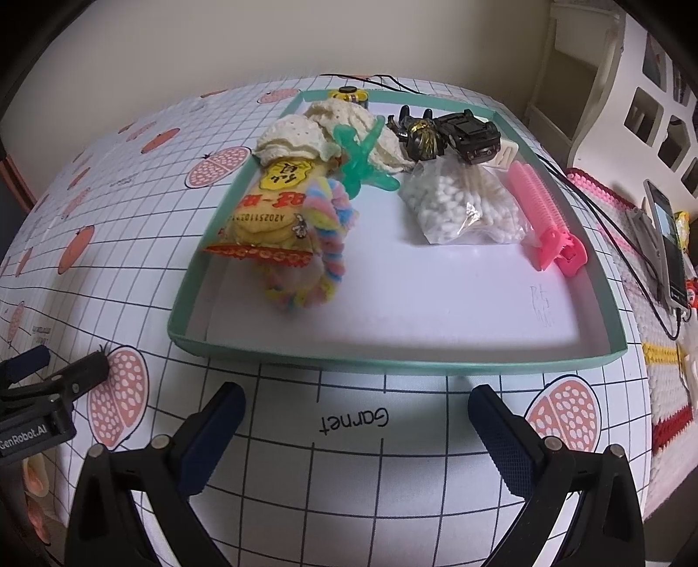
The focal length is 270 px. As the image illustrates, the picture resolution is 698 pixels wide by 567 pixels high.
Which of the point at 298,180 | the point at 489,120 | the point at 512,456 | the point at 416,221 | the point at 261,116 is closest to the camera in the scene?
the point at 512,456

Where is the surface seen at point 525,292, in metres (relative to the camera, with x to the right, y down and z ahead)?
(0.103, -0.009, 0.137)

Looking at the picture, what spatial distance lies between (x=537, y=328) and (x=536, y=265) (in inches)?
1.88

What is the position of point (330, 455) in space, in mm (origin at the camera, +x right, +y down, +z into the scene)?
(-10, 63, 102)

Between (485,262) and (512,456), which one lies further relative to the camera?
(485,262)

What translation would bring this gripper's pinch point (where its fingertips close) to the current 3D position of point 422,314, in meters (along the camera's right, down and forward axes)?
(0.033, -0.033, 0.001)

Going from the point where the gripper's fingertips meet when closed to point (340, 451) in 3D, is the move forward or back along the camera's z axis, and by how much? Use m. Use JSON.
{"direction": "back", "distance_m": 0.027}

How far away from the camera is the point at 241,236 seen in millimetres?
117

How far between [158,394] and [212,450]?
6.7 cm

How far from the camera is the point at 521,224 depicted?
0.141m

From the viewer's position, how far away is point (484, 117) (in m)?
0.229

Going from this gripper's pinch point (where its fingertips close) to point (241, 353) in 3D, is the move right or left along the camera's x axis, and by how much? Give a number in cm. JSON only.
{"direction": "left", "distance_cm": 4.4}

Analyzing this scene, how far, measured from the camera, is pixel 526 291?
137 mm

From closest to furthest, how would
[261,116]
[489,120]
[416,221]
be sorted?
[416,221], [489,120], [261,116]

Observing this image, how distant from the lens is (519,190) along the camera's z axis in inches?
6.54

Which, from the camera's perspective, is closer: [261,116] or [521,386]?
[521,386]

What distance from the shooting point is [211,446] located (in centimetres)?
7.4

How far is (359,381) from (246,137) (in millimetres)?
275

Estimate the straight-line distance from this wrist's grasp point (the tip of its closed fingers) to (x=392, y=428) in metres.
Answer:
0.031

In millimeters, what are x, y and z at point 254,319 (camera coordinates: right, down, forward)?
(-50, 6, 129)

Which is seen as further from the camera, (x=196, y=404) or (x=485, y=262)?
(x=485, y=262)

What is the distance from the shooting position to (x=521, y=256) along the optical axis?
0.489 ft

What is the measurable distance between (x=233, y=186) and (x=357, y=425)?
0.481 ft

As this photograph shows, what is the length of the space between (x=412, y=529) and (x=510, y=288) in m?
0.137

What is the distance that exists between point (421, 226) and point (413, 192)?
1.34 inches

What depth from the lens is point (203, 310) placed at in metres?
0.123

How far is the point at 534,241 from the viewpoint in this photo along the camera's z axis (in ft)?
0.470
